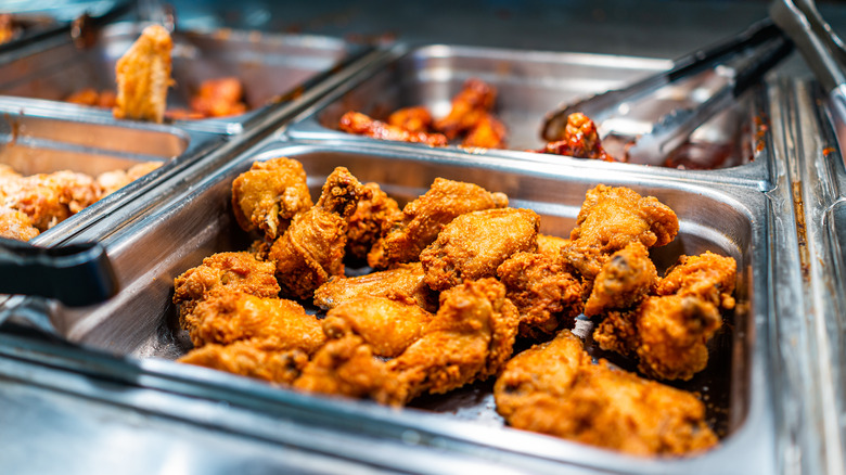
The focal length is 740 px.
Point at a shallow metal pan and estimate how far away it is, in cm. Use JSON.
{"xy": [540, 97], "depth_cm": 55.9}
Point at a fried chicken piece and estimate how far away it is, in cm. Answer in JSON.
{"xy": [598, 403], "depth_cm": 24.7}
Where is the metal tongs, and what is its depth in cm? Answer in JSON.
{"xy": [682, 71], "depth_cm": 44.2}
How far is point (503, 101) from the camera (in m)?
0.569
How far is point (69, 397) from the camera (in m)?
0.247
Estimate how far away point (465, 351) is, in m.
0.279
